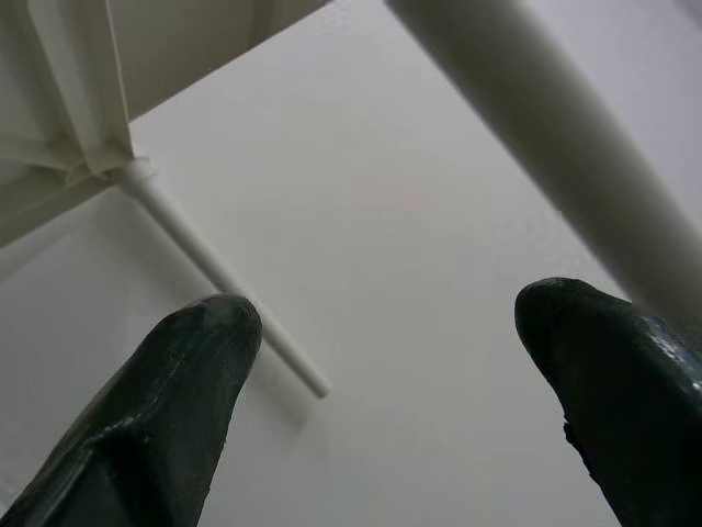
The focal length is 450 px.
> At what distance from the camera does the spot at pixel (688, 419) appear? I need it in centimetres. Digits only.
5.8
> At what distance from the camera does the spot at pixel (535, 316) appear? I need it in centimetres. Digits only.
9.6
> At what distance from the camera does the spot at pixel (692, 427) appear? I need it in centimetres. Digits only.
5.7
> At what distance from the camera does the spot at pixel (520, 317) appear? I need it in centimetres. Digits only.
10.3
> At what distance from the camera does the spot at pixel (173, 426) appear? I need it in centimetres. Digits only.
6.3
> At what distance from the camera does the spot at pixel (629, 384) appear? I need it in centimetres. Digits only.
6.8
